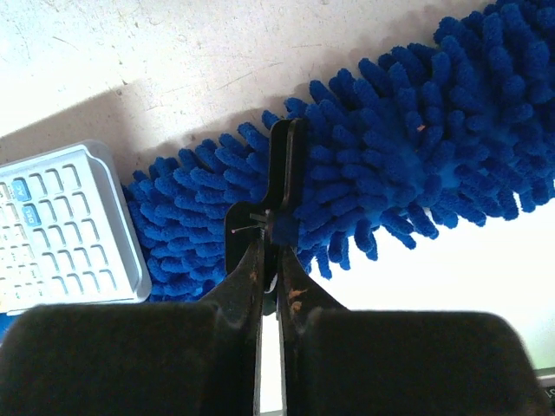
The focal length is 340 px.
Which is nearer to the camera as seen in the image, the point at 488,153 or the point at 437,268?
the point at 488,153

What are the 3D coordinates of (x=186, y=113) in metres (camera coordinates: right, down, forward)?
(-0.048, -0.053, 0.182)

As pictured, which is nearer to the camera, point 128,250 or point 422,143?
point 422,143

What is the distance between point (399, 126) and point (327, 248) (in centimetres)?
6.9

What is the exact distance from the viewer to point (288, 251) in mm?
133

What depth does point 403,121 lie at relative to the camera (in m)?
0.147

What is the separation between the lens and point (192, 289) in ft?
0.595

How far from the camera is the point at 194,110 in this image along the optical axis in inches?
7.15

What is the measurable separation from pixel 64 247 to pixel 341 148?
143 mm

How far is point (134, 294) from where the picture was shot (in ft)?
0.549

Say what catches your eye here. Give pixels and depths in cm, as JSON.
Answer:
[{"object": "duster", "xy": [416, 147], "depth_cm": 15.0}]

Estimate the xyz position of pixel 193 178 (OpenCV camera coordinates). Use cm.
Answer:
(-3.9, -1.5, 16.1)

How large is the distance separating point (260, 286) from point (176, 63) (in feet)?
0.429

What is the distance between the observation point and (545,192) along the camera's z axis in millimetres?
148

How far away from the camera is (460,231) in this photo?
19.6 cm

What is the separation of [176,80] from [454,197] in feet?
0.490

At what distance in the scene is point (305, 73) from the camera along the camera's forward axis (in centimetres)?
17.2

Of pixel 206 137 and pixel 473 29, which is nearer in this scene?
pixel 473 29
